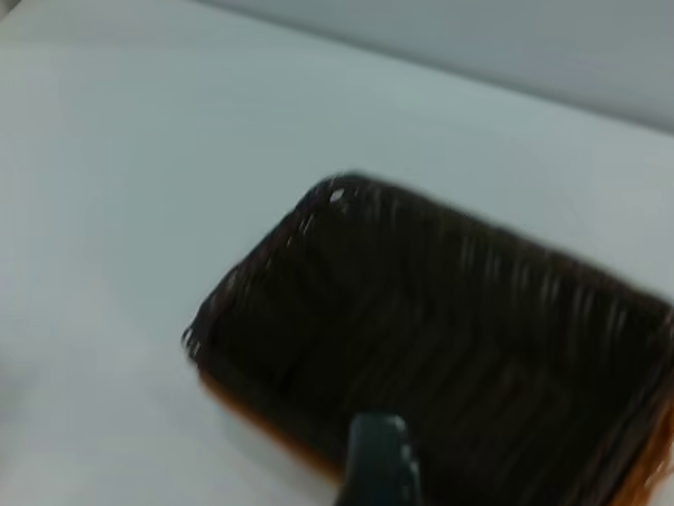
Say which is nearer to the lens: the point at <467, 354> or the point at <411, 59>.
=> The point at <467, 354>
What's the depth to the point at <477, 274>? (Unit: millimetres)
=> 695 mm
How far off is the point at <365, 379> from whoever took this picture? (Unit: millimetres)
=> 747 mm
